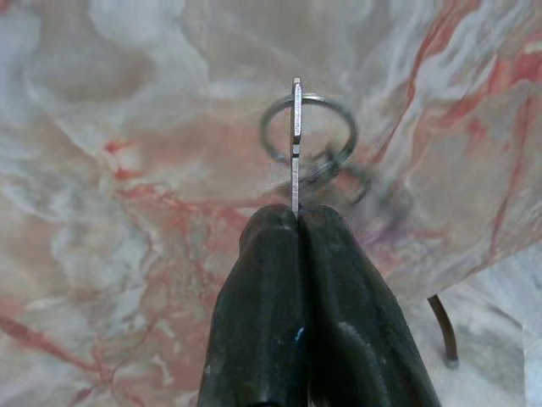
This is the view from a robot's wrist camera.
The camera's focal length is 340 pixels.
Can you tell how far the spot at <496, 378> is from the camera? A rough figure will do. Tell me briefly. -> I'd say 74 cm.
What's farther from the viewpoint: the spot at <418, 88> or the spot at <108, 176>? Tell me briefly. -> Looks like the spot at <418, 88>.
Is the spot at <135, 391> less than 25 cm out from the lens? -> No
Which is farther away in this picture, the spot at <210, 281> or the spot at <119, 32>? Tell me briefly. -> The farther one is the spot at <210, 281>.
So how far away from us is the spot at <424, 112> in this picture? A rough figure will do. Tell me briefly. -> That's 33 cm.
